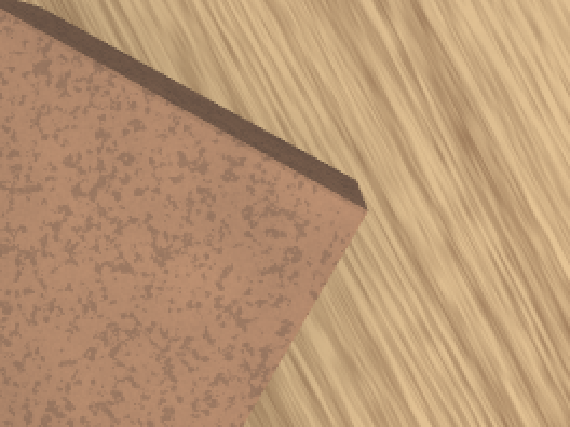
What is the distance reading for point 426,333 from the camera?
0.24m

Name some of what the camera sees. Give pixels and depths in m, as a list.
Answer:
- box (42, 315): 0.180 m

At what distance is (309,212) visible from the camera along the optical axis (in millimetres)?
175

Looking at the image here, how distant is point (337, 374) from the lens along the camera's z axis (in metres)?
0.24

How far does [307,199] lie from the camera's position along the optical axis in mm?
175

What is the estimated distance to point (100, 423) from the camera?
0.18 meters

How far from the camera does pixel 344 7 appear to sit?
0.23 meters
